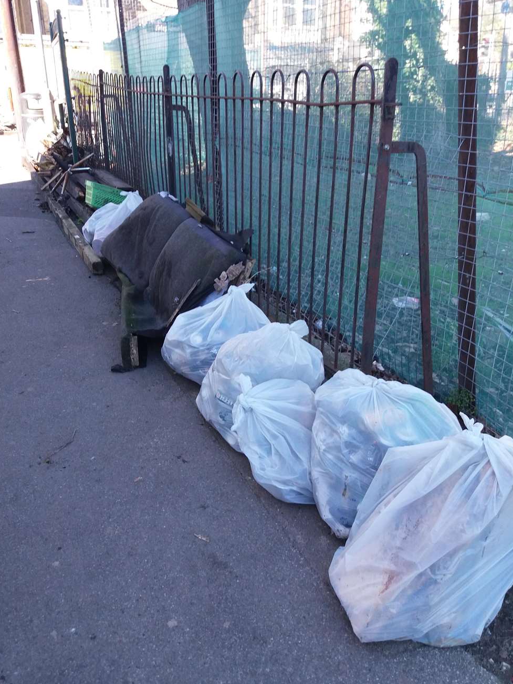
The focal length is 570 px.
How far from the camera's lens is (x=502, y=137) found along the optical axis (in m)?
2.57

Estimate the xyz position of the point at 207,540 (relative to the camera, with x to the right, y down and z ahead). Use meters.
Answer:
(-0.21, 0.85, 2.46)

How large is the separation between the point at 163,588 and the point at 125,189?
18.7 feet

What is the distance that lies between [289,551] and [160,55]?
6134 millimetres

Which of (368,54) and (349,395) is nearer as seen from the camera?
(349,395)

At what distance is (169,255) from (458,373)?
2292 mm

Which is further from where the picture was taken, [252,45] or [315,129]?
[252,45]

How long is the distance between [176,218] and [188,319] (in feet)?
4.46

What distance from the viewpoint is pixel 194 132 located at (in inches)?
200

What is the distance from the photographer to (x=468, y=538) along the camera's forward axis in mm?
1809

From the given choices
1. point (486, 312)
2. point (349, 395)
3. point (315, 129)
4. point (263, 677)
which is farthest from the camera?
point (315, 129)

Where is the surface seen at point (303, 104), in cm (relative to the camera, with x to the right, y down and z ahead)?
(26, -131, 314)

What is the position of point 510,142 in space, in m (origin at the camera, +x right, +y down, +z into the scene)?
(1.12, -0.88, 2.55)

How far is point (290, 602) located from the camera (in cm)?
217

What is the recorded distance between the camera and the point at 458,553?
1834mm

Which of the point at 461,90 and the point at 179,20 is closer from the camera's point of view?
the point at 461,90

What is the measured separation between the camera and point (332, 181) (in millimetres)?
3089

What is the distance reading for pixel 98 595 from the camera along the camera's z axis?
85.7 inches

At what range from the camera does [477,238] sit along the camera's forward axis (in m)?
2.84

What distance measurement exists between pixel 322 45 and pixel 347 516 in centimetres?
285

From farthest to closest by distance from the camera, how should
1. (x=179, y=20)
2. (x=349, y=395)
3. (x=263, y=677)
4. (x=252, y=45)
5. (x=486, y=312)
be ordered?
(x=179, y=20), (x=252, y=45), (x=486, y=312), (x=349, y=395), (x=263, y=677)

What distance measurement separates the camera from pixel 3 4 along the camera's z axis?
1390cm

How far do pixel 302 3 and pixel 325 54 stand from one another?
44 centimetres
